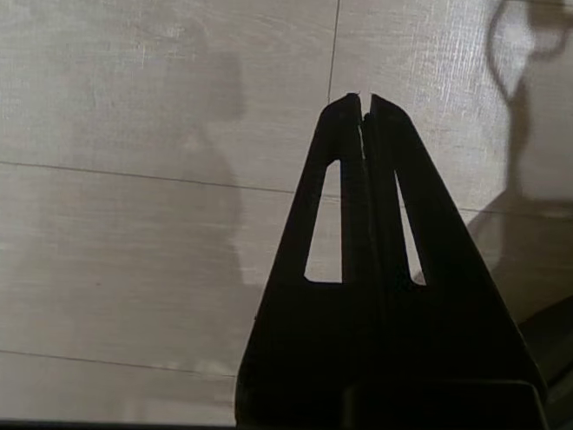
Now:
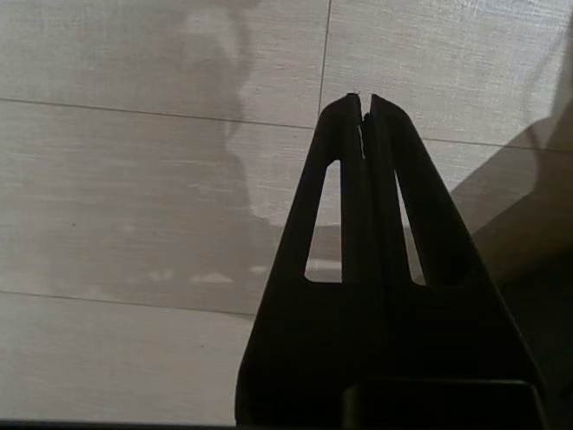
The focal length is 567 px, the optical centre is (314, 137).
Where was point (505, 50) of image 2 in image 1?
[475, 126]
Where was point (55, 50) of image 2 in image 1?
[101, 125]
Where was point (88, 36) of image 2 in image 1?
[131, 113]
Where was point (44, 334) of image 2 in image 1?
[57, 399]
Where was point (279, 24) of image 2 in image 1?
[287, 104]
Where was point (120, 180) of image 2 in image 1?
[144, 241]
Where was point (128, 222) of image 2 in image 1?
[147, 282]
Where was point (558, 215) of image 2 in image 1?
[535, 276]
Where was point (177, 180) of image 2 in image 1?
[195, 241]
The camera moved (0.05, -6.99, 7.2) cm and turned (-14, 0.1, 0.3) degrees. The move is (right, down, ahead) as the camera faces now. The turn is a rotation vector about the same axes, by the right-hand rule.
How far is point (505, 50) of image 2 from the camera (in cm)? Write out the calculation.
Same point in image 1: (475, 126)
Lens distortion: small
With the camera's turn undone = (475, 126) rotated by (14, -0.1, -0.3) degrees = (479, -17)
Disparity in y = -17 - 50 = -67 px
Pixels from centre = -17 - 137 = -154 px
Depth = (focal length * move down - pixels from centre * move ahead) / disparity = (567 * (-6.99) - (-154) * 7.2) / (-67) = (-3963.33 - (-1108.8)) / (-67) = -2854.53 / (-67) = 42.6 cm
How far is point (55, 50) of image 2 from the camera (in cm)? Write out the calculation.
Same point in image 1: (101, 125)
Lens distortion: small
With the camera's turn undone = (101, 125) rotated by (14, -0.1, -0.3) degrees = (92, -16)
Disparity in y = -16 - 50 = -66 px
Pixels from centre = -16 - 137 = -153 px
Depth = (focal length * move down - pixels from centre * move ahead) / disparity = (567 * (-6.99) - (-153) * 7.2) / (-66) = (-3963.33 - (-1101.6)) / (-66) = -2861.73 / (-66) = 43.4 cm
